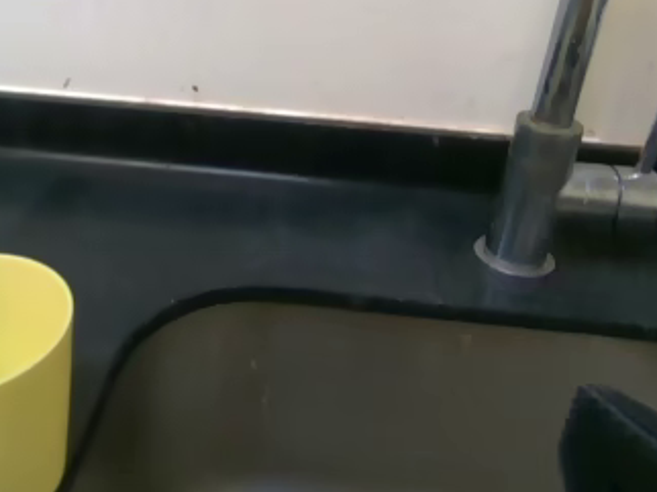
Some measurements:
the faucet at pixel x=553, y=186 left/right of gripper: right
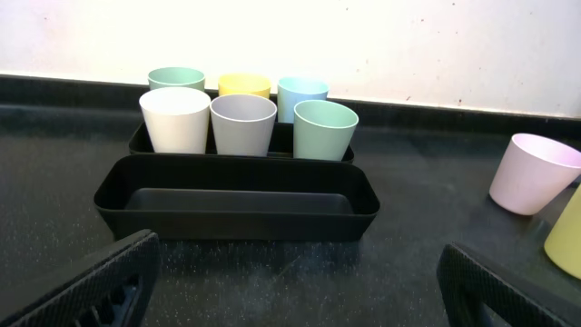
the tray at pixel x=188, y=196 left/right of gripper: left
